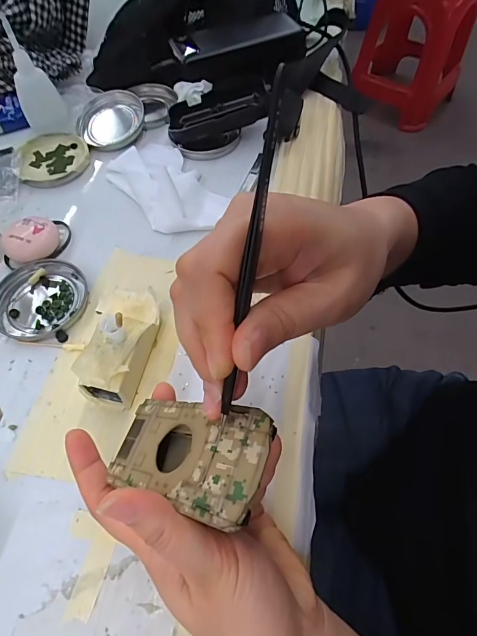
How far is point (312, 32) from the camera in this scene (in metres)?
0.527

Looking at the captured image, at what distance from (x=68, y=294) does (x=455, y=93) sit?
2.045 meters

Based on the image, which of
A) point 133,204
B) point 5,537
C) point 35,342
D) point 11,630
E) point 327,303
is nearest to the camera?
point 327,303

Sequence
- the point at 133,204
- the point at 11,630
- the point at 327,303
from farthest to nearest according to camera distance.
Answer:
the point at 133,204, the point at 11,630, the point at 327,303

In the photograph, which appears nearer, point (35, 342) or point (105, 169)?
point (35, 342)

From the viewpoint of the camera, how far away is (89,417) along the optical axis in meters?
0.267

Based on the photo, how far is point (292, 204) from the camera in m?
0.148

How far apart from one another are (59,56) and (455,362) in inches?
44.36

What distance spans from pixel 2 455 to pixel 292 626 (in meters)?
0.210

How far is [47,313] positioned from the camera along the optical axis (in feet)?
1.019

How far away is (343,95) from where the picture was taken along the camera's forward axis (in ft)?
1.481

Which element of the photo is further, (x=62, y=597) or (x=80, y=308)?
(x=80, y=308)

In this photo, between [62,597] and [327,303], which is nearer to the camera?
[327,303]

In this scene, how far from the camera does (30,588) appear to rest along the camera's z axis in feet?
0.693

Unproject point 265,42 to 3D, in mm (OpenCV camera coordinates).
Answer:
(30, -316, 454)

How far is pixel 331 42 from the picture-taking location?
486 mm

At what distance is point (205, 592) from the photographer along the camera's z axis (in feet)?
0.511

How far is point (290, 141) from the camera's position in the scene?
401 mm

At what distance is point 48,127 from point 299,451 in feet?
1.465

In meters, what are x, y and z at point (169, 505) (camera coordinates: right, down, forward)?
(-0.029, 0.079, 0.156)

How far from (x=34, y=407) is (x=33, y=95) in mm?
345

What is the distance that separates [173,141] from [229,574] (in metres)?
0.403

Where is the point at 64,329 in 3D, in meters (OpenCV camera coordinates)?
(-0.142, 0.009, 0.303)
